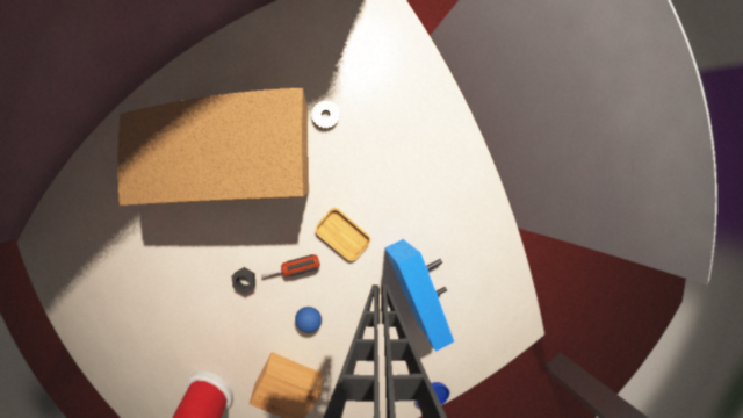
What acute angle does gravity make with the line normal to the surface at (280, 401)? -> 4 deg
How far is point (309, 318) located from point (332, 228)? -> 0.130 m
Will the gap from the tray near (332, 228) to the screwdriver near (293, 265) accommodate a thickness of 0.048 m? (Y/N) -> N
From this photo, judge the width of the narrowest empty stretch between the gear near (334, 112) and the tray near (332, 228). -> 0.108 m
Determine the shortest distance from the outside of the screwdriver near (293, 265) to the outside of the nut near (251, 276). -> 0.011 m
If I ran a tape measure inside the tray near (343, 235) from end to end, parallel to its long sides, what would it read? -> 0.067 m
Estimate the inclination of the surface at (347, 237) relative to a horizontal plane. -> 0 deg
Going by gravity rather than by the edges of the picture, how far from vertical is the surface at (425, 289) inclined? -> 90 deg
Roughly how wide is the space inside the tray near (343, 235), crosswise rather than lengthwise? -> 0.040 m
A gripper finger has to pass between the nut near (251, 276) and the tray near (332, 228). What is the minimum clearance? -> 0.111 m
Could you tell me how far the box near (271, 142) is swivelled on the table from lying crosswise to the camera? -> 1 deg
